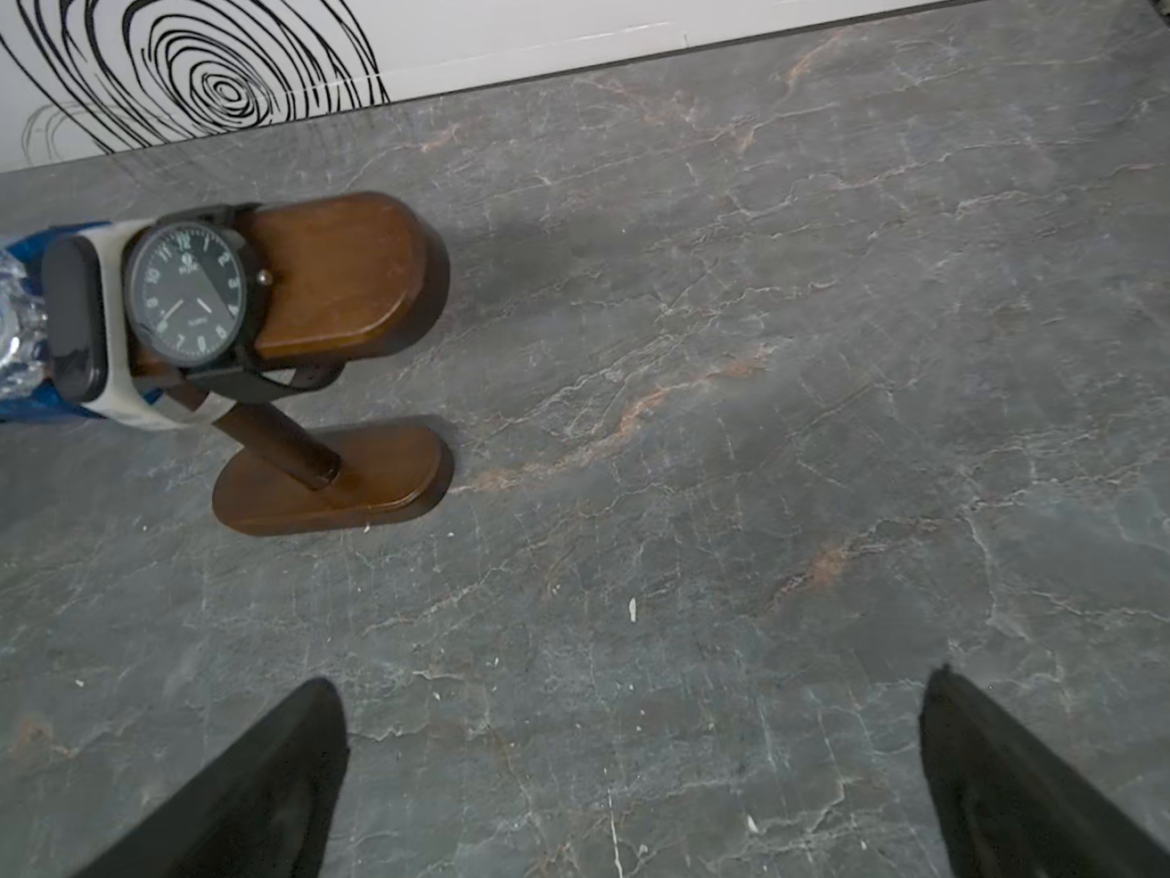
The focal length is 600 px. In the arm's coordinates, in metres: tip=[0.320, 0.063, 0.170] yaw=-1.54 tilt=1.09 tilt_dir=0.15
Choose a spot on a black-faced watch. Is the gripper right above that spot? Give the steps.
Black-faced watch: pixel (187, 291)
Spot straight below the gripper: (729, 768)
Error right in the image ≈ -0.133 m
Error up in the image ≈ 0.099 m
Image right, in the arm's axes = (cos(yaw), sin(yaw)) = (cos(-1.54), sin(-1.54)) = (0.031, -1.000)
Image up, in the arm's axes = (-sin(yaw), cos(yaw)) = (1.000, 0.031)
Move = error right × image right + error up × image up = -0.133 × (0.031, -1.000) + 0.099 × (1.000, 0.031) = (0.095, 0.136) m
Goal = tip + move = (0.320, 0.063) + (0.095, 0.136) = (0.415, 0.199) m
Length of the move = √(0.095² + 0.136²) = 0.166 m
Lined up (within 0.02 m)? 0.166 ≥ 0.02, so no
